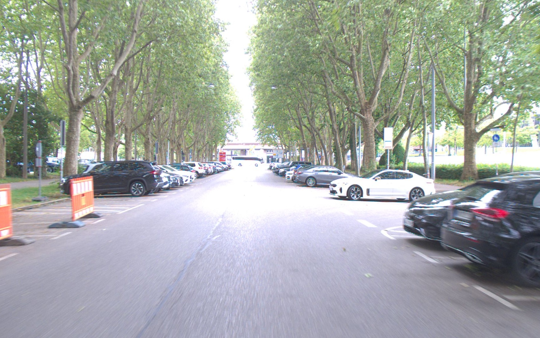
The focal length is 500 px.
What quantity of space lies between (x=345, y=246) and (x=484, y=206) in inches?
119

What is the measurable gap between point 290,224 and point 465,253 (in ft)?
19.5

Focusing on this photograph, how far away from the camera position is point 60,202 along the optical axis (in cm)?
2164

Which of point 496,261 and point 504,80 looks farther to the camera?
point 504,80

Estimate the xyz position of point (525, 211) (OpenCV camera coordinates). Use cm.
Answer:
(336, 53, 655)

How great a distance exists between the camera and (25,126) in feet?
124

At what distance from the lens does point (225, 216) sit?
14307mm

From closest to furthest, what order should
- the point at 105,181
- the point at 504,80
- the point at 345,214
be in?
the point at 345,214 → the point at 105,181 → the point at 504,80

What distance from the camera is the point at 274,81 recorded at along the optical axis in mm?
46512

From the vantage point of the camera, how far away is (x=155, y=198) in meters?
22.4

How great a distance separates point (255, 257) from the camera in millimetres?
8245

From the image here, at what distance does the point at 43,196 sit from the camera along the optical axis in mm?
23585

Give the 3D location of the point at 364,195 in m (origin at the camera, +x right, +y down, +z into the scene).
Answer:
(4.18, 1.09, 22.00)

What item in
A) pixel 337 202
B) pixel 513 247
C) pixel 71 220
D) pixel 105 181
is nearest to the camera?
pixel 513 247

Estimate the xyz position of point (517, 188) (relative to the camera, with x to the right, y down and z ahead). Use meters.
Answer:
(3.36, 0.25, 6.74)

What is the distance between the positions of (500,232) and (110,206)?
14976 mm

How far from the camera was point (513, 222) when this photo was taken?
6.53m

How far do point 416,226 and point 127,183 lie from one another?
54.7ft

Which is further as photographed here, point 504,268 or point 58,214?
point 58,214

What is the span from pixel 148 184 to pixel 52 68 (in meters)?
38.5

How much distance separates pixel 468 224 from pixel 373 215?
8391 millimetres

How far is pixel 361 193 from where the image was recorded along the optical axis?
72.2 feet

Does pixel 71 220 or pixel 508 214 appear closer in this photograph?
pixel 508 214
